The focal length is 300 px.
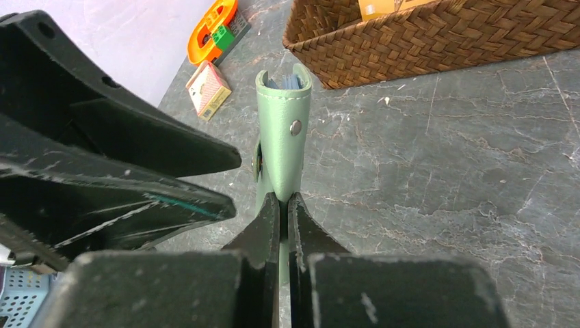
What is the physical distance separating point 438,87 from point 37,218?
0.935 feet

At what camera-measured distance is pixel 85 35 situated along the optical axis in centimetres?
58.4

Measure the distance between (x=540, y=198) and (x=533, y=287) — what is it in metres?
0.055

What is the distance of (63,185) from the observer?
0.126 meters

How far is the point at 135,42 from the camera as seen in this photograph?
25.22 inches

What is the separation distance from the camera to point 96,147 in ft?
0.553

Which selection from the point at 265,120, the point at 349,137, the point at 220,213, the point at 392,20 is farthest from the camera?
the point at 349,137

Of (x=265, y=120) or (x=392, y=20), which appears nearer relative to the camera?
(x=265, y=120)

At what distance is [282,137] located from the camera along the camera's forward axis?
0.122 metres

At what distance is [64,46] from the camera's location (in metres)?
0.144

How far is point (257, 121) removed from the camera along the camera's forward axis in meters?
0.402

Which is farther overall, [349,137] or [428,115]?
[349,137]

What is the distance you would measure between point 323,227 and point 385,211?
0.062m

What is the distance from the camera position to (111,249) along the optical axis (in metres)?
0.151

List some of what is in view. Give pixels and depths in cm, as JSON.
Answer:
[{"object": "card holder", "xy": [283, 116], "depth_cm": 11.9}]

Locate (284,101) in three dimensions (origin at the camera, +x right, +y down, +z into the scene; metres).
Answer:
(-0.002, -0.025, 0.116)

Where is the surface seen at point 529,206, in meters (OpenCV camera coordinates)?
(0.156, 0.027, 0.190)

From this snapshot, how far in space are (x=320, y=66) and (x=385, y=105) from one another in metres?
0.075
